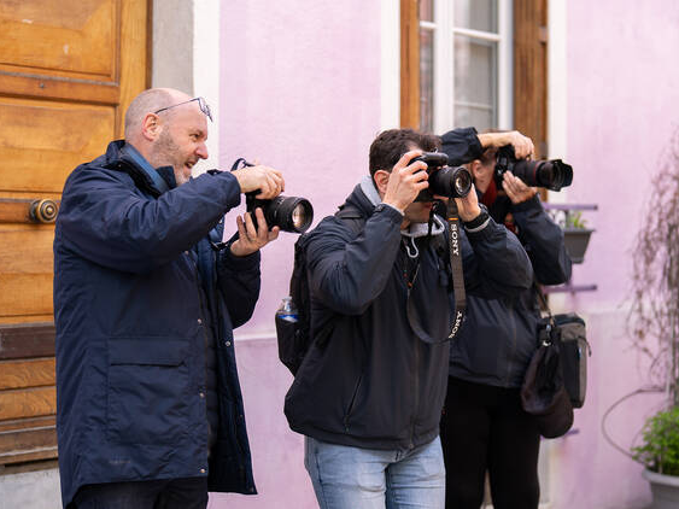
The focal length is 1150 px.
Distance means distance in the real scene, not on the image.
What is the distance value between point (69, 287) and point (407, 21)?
3.09 meters

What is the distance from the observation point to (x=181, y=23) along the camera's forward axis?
4612 millimetres

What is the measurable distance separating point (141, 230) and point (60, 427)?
554 millimetres

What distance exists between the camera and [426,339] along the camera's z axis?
3.20 metres

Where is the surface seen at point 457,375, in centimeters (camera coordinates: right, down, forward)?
(43, 44, 415)

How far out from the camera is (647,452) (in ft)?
21.5

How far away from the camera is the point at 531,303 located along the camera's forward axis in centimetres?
436

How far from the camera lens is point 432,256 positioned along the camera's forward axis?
11.2 ft

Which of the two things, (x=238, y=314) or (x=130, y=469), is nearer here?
(x=130, y=469)

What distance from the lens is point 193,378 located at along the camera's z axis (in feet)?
9.68

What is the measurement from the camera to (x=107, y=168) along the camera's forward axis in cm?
302

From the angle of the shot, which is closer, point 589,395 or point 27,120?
point 27,120

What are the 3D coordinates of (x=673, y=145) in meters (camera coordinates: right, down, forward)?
(2.05, -0.67, 6.97)

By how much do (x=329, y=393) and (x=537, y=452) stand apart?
4.63 ft

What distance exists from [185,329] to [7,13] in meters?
1.91

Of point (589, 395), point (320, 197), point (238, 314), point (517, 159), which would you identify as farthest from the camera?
point (589, 395)

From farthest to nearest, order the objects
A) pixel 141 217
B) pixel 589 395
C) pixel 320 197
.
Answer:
pixel 589 395
pixel 320 197
pixel 141 217

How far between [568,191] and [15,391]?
3.34 metres

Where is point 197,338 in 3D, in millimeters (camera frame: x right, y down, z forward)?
(-371, 218, 2995)

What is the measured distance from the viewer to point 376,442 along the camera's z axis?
3133 millimetres

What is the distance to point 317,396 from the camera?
3.18 meters

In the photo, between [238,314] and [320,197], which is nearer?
[238,314]

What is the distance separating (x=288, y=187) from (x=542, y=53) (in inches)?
81.9
